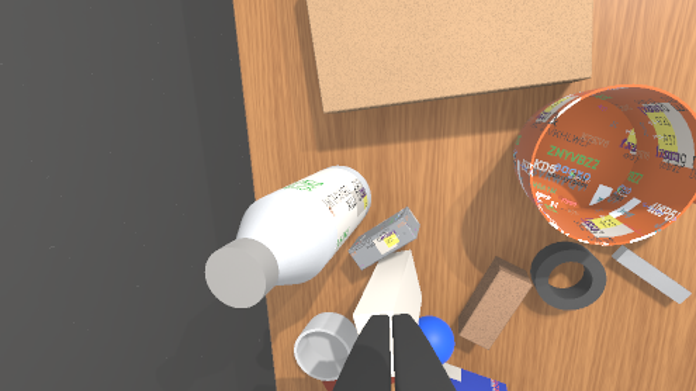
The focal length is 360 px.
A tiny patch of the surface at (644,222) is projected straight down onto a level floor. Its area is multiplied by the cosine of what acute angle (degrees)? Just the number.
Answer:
89
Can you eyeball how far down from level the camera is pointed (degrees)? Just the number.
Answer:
70
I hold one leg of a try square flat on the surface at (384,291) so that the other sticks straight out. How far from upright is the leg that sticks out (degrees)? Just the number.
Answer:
90
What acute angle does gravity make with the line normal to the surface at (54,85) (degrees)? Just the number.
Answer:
90
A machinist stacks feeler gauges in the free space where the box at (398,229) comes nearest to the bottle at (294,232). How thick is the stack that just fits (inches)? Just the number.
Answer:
0.4
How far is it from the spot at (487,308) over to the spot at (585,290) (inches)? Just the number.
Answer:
3.1
